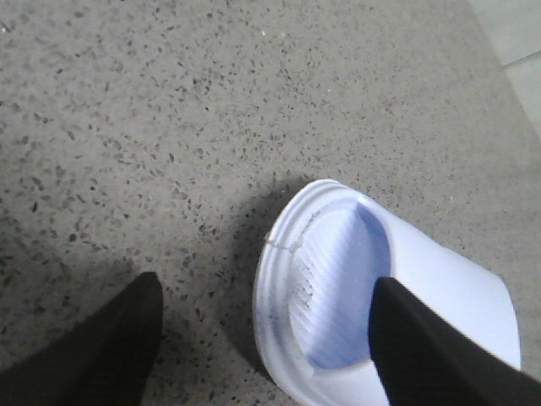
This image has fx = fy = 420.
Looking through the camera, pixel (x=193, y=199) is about 0.158 metres away.
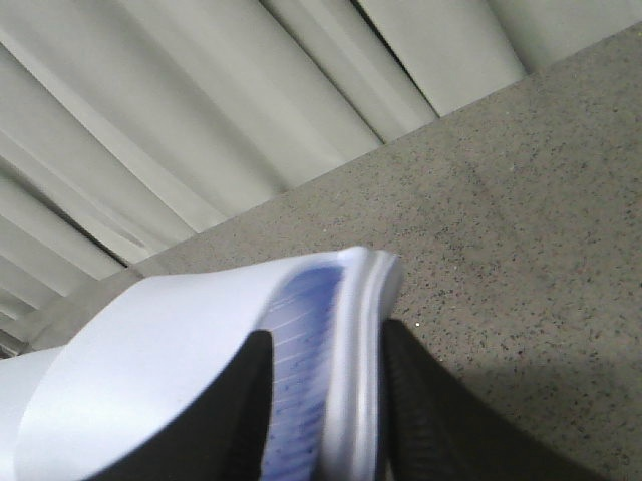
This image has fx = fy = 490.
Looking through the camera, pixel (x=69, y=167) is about 0.726 metres away.
